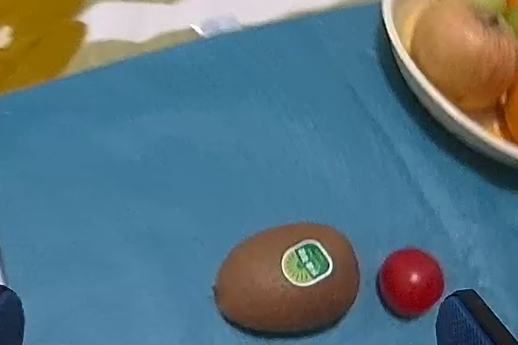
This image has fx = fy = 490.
**If I stand where the camera is, which way do I move my hand to go from the kiwi to the tomato at (410, 279), right or left?**
right

**If the arm adds an item to the right end of the row formed by the tomato at (410, 279) and the kiwi, which one does it go next to, the tomato at (410, 279) or the kiwi?**
the tomato

